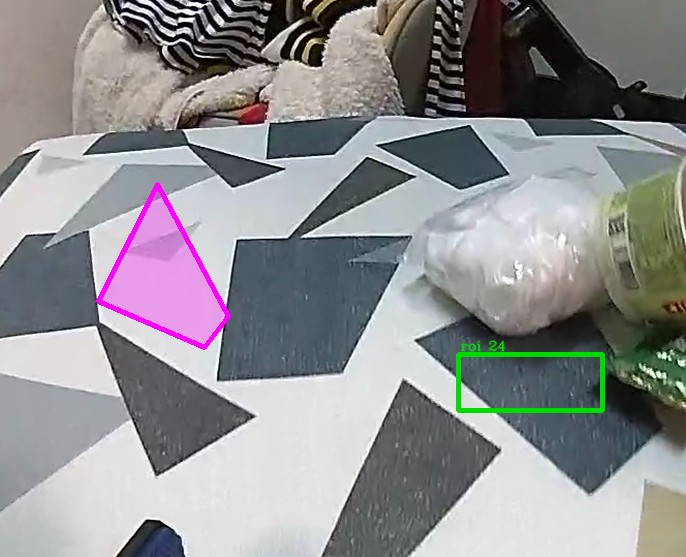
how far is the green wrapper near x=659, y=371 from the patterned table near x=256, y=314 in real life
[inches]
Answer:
8.6 inches.
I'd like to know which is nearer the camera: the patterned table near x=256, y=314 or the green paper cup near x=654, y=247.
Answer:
The green paper cup.
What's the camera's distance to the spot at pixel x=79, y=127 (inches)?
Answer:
39.4 inches.
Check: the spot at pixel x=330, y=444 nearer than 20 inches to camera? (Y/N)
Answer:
Y.
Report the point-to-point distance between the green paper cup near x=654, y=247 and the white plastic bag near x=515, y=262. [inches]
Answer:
2.7 inches.
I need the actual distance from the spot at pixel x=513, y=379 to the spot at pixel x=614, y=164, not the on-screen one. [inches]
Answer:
12.9 inches.
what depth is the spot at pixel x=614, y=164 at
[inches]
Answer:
21.2 inches.
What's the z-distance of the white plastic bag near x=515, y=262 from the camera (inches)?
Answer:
11.9 inches.
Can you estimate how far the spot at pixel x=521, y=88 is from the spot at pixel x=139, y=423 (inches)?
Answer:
44.8 inches.
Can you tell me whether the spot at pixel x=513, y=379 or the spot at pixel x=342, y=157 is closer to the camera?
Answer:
The spot at pixel x=513, y=379.
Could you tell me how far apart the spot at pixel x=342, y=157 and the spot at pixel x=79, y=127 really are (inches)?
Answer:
25.6 inches.
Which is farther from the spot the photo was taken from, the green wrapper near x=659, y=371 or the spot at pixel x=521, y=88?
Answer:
The spot at pixel x=521, y=88.
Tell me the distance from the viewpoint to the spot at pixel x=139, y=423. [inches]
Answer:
11.3 inches.
